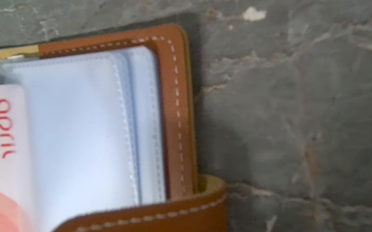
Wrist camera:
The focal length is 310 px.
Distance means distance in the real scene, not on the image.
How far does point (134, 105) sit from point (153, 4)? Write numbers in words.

Three centimetres

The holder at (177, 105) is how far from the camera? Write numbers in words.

Nine centimetres

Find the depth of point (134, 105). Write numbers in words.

Nine centimetres

